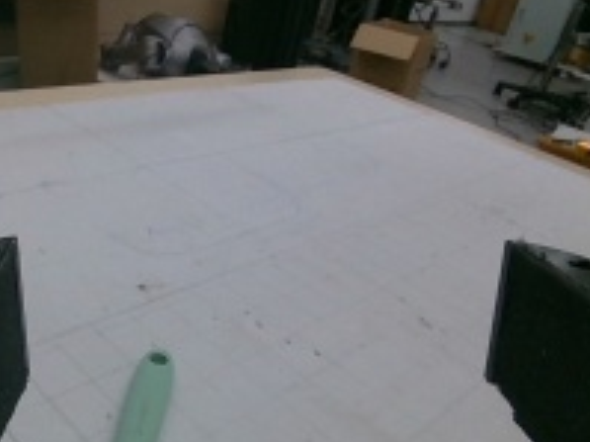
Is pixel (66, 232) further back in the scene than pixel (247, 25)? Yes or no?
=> No
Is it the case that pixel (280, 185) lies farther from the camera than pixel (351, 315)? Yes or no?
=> Yes
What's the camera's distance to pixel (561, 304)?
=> Approx. 9.1 centimetres
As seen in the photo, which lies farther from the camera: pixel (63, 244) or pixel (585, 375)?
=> Pixel (63, 244)
